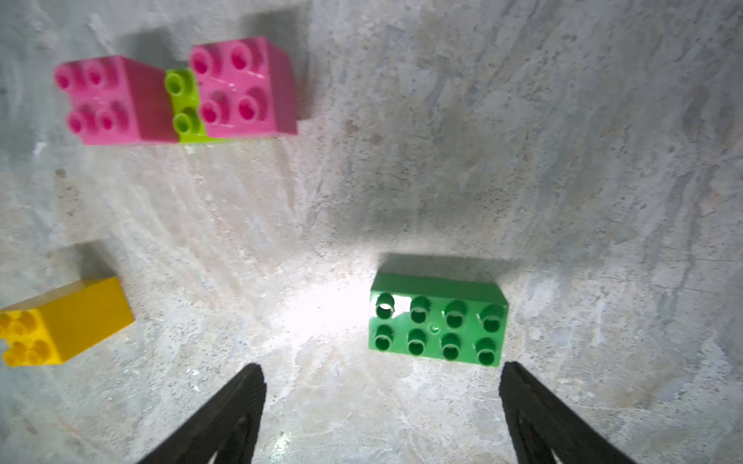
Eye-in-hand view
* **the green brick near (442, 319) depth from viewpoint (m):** 0.12
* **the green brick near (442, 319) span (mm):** 60
